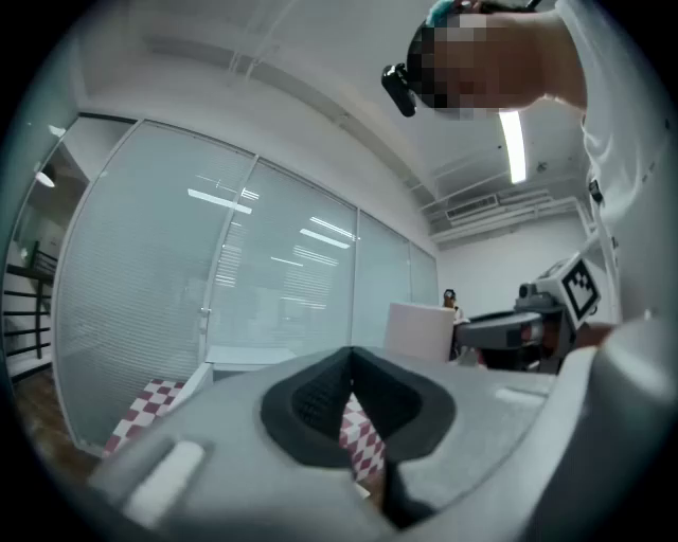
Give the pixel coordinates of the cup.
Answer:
[421, 330]

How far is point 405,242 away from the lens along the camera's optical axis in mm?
2386

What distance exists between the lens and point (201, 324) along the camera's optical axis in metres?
0.76

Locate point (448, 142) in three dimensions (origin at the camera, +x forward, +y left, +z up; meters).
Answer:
(1.698, -1.561, 1.871)

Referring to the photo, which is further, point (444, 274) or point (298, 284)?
point (444, 274)

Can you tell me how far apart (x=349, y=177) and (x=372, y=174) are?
0.55m

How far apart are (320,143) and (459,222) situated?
2.72m

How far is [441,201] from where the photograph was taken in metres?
2.54

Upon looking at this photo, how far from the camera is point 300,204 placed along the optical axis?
1.38 metres

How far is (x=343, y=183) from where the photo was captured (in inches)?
68.71

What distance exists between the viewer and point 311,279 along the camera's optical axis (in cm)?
133.4

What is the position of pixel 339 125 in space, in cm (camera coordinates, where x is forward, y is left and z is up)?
(186.1, 3.3, 211.8)

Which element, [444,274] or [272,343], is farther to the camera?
[444,274]

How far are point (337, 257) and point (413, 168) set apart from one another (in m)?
2.09

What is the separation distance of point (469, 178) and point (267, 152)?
10.346ft

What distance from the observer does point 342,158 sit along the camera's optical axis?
180.3 centimetres

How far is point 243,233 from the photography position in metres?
1.03
